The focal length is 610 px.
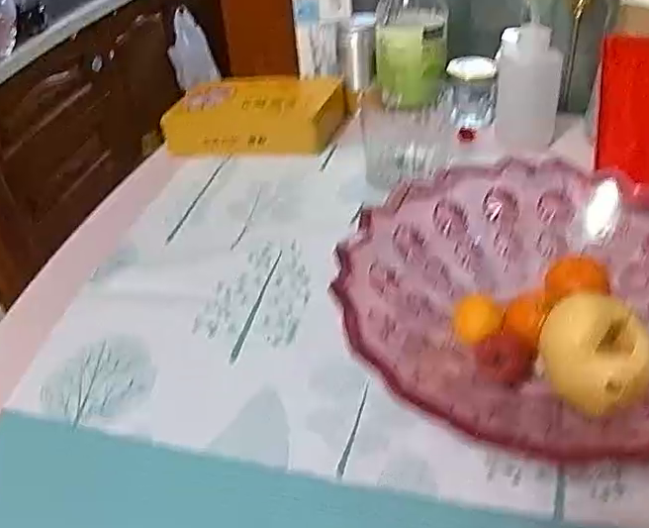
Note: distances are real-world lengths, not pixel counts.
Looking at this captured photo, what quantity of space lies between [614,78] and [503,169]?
13.9cm

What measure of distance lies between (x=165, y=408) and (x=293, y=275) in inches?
5.75

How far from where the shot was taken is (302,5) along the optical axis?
2.228 ft

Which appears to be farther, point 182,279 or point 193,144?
point 193,144

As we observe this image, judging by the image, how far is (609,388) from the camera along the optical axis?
0.296 meters

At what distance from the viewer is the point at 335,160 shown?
2.020 feet

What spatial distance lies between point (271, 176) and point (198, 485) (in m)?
0.342

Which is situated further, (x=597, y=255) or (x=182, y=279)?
(x=182, y=279)

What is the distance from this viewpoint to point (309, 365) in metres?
0.407

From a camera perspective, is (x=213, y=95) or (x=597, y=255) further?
(x=213, y=95)

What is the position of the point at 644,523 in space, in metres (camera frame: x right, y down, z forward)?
(0.177, 0.139, 0.281)

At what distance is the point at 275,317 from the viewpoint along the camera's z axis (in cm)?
44.6

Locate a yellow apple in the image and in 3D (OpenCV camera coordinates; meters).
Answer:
(597,355), at (0.146, 0.045, 0.302)

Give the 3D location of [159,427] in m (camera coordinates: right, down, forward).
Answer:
(-0.111, 0.101, 0.383)

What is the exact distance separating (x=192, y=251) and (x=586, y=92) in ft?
1.578

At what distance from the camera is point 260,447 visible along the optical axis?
360 mm

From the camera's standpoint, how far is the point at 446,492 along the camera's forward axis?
31.8cm

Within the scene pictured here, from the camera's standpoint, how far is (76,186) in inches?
60.29

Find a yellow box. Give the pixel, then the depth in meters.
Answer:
(253, 114), 0.624 meters
